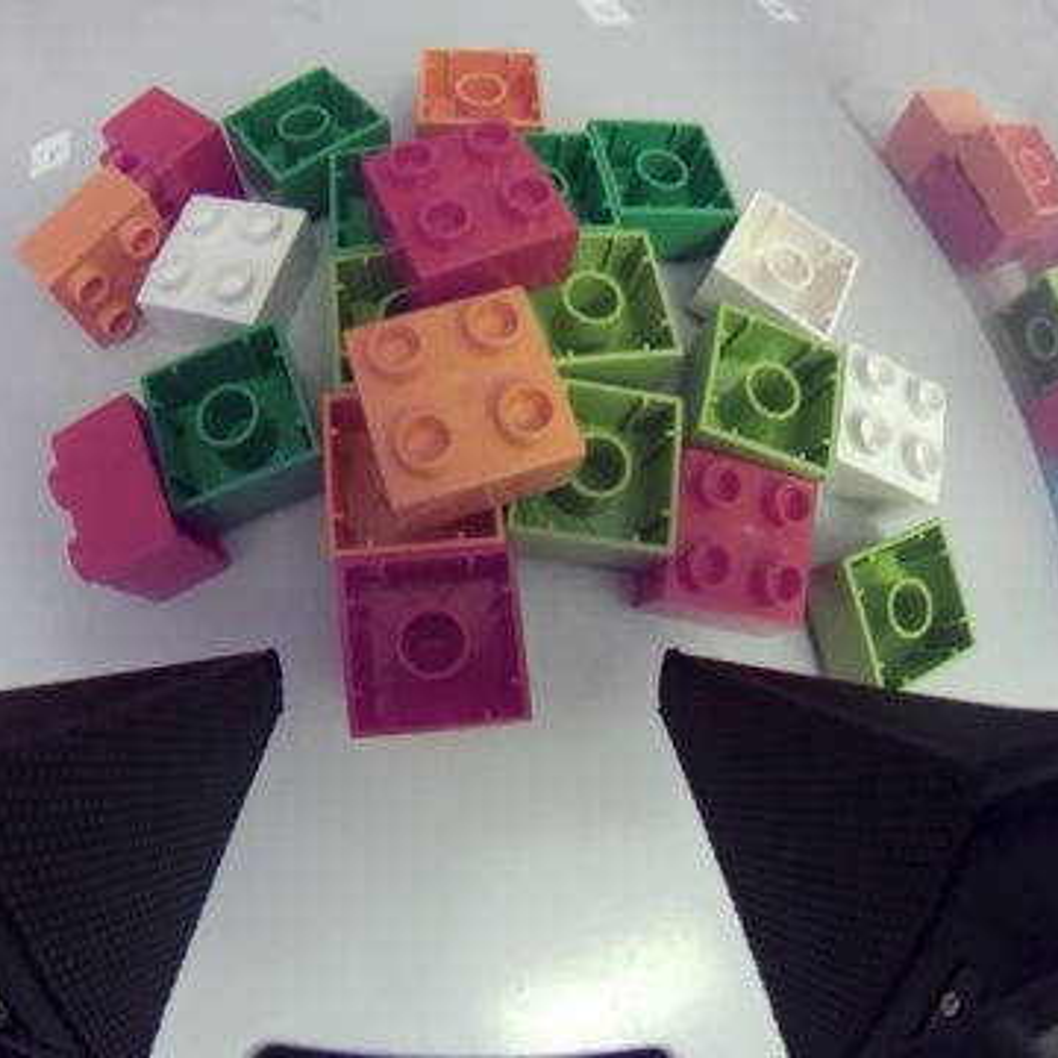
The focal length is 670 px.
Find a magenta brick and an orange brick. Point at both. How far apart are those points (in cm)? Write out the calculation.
Magenta brick: pixel (730, 583), depth ≈ 12.1 cm
Orange brick: pixel (477, 436), depth ≈ 10.1 cm
Gap across the image ≈ 5.5 cm
Depth gap = 12.1 - 10.1 = 2.0 cm
Straight-line distance = √(gap across the image² + depth gap²) = √(5.5² + 2.0²) = 5.9 cm
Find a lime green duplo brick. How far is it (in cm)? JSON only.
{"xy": [889, 618], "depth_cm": 11.9}
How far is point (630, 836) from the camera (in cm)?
12.6
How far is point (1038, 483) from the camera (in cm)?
15.3
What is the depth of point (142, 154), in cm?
12.9
